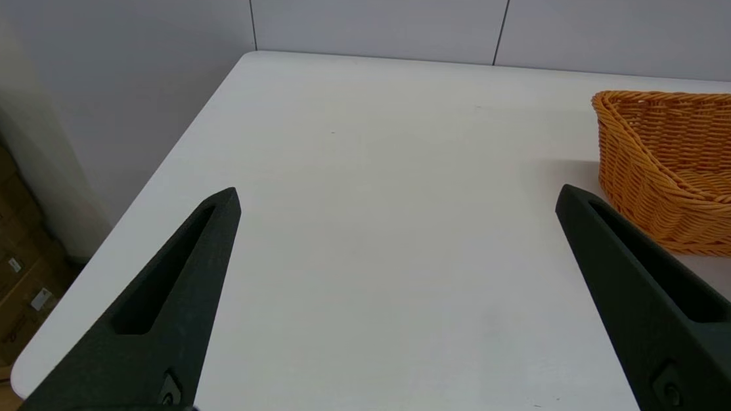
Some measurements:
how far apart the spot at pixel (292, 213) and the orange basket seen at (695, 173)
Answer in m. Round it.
about 0.45 m

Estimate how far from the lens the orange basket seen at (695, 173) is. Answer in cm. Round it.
about 46 cm

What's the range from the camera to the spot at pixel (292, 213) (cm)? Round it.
about 41 cm

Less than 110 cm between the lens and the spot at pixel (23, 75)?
yes

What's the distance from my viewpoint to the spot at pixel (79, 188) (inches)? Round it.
about 41 in

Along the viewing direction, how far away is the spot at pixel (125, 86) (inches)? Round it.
about 31 in

